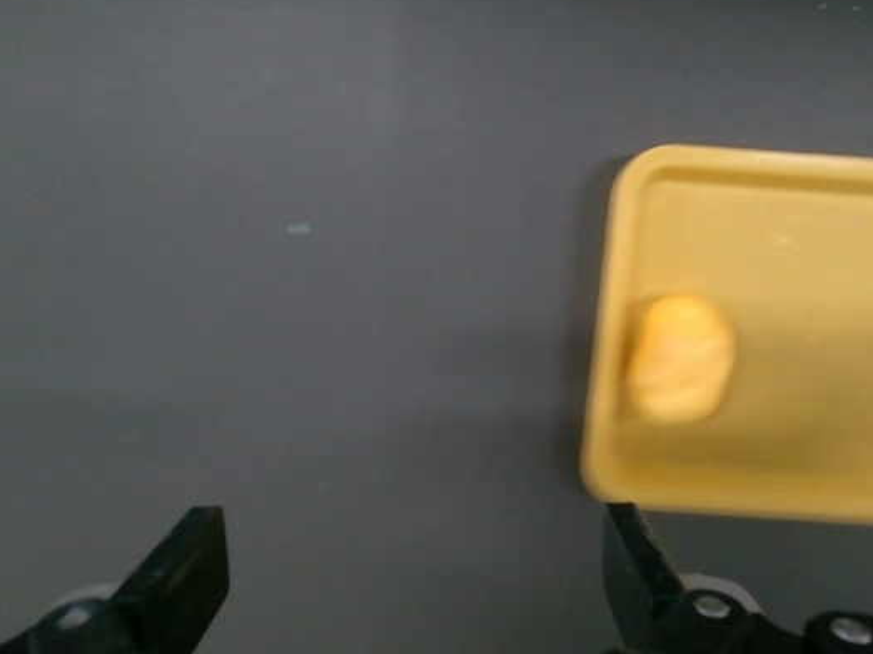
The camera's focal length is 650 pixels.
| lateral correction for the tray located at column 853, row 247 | Right 11.7 in. |
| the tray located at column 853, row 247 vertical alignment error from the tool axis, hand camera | Up 3.0 in. |
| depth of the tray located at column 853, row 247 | 18.3 in. |
